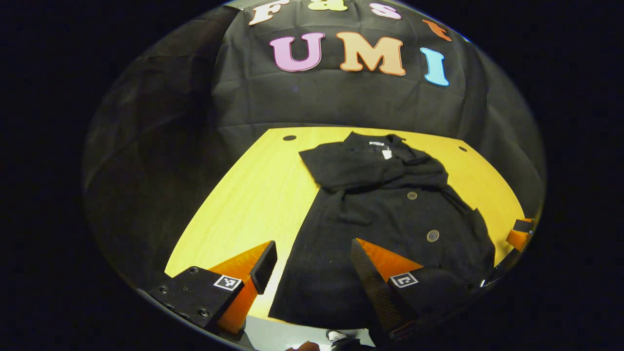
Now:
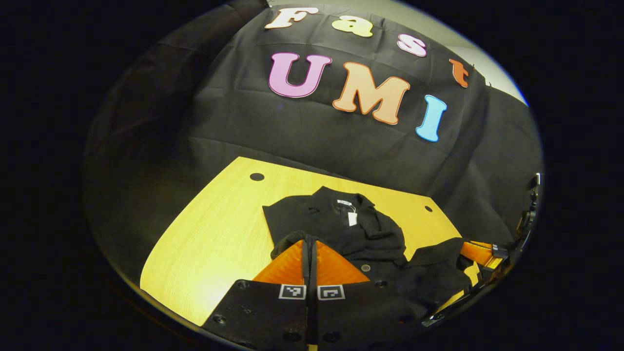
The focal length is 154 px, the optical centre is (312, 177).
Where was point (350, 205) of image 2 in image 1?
[383, 145]
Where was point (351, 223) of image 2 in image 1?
[386, 157]
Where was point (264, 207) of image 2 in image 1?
[301, 153]
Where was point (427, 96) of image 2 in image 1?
[422, 49]
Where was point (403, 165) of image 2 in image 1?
[425, 112]
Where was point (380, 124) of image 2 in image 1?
[391, 76]
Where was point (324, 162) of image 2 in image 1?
[351, 120]
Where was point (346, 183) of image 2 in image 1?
[376, 131]
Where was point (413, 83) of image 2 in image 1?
[404, 40]
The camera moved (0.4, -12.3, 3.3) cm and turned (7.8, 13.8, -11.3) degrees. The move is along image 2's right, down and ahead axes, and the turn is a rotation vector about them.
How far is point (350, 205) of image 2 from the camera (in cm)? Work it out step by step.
In image 1: (383, 145)
Lens distortion: too large to triangulate
Depth by eye: about 51.1 cm
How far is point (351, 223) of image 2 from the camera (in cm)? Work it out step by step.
In image 1: (386, 157)
Lens distortion: too large to triangulate
Depth by eye: about 42.9 cm
